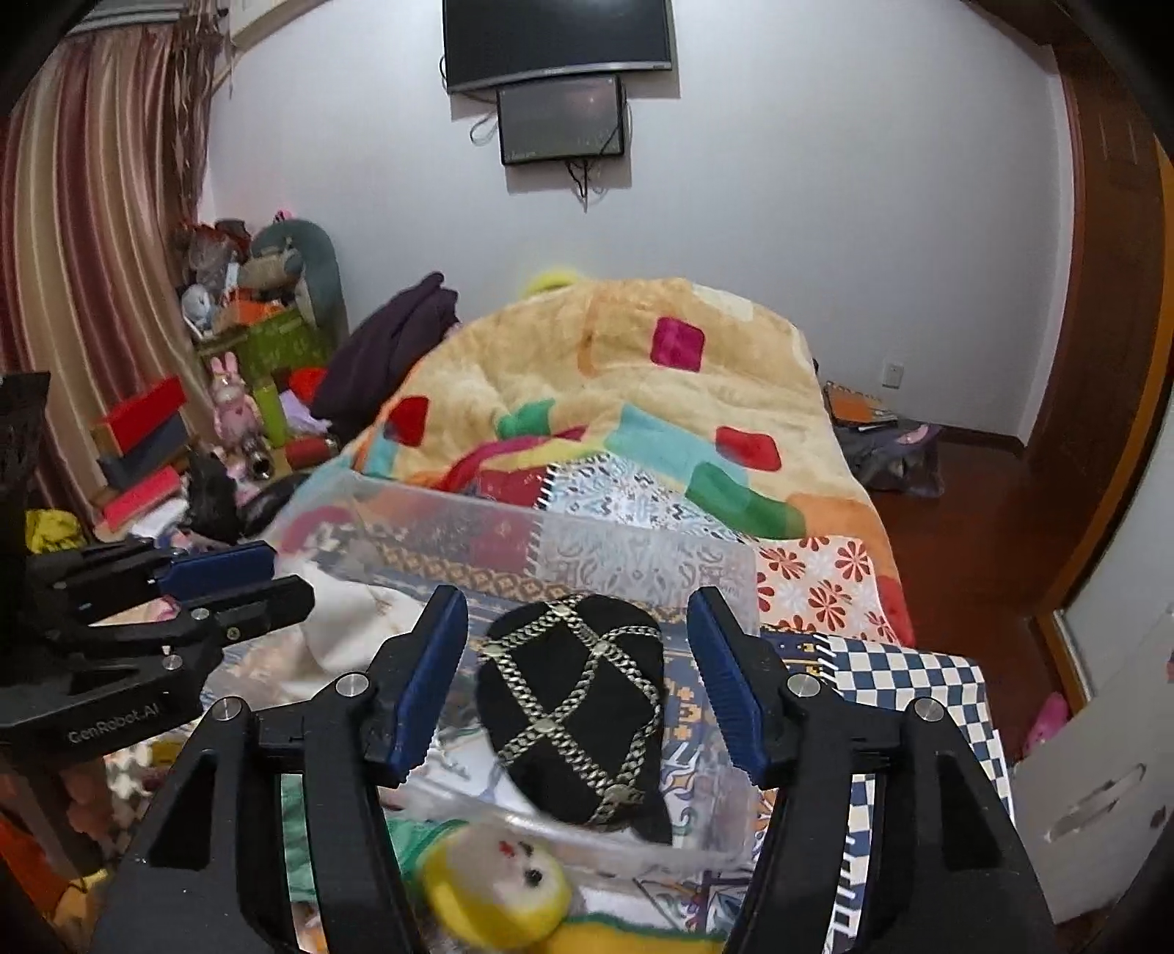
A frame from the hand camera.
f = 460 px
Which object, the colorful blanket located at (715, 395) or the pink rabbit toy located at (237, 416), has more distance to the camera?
The pink rabbit toy
